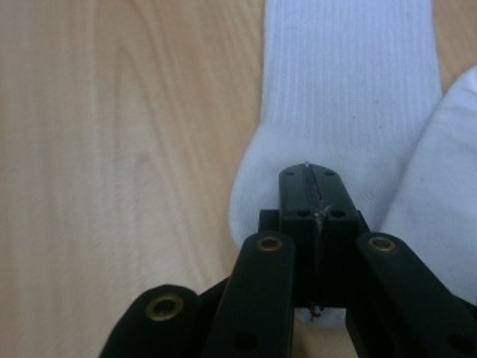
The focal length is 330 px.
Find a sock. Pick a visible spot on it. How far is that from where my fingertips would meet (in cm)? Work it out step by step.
Where the fingertips would meet: at (299, 197), depth: about 11.2 cm
Sock: at (352, 84), depth: about 12.6 cm
Forward = object depth - fingertip depth = 12.6 - 11.2 = 1.4 cm
Right of the fingertips: about 2.2 cm
Down from the fingertips: about -4.3 cm
Straight-line distance = sqrt(forward^2 + right^2 + down^2) = sqrt(1.4^2 + 2.2^2 + (-4.3)^2) = 5.0 cm
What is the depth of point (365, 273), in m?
0.068
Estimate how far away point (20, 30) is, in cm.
13.3
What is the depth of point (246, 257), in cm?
6.8
